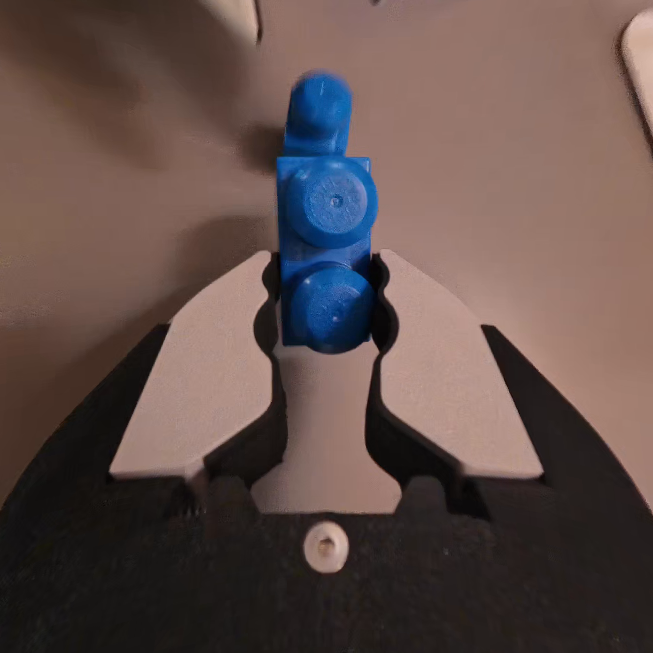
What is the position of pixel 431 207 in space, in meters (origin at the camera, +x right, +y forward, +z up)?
(0.064, 0.222, 0.074)

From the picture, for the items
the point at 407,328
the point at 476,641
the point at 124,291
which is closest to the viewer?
the point at 476,641

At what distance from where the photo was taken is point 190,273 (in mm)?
202

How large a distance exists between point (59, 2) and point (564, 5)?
333 millimetres

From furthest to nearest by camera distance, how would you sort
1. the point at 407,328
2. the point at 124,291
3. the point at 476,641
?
the point at 124,291
the point at 407,328
the point at 476,641

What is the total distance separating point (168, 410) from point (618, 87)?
1.128 feet

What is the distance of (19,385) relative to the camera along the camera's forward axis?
188mm

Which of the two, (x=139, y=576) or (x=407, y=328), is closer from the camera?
(x=139, y=576)

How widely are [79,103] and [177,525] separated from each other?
0.786ft

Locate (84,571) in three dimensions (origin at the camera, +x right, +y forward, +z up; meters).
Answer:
(-0.032, 0.055, -0.032)

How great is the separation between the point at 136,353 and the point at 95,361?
13.0 centimetres

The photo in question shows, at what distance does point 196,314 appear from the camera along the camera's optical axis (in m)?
0.097

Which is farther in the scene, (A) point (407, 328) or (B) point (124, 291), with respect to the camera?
(B) point (124, 291)

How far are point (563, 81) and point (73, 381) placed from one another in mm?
350

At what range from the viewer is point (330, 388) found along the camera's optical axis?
208 mm

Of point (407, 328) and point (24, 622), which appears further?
point (407, 328)

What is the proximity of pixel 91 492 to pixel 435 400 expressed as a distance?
6.1 centimetres

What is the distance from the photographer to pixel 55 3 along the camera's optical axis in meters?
0.198

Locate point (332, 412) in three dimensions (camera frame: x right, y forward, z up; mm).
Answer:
(3, 207, -43)

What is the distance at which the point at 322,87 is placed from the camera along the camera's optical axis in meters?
0.154

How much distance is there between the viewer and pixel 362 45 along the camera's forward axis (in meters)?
0.222

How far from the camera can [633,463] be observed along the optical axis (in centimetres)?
22.6

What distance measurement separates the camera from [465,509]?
6.9cm
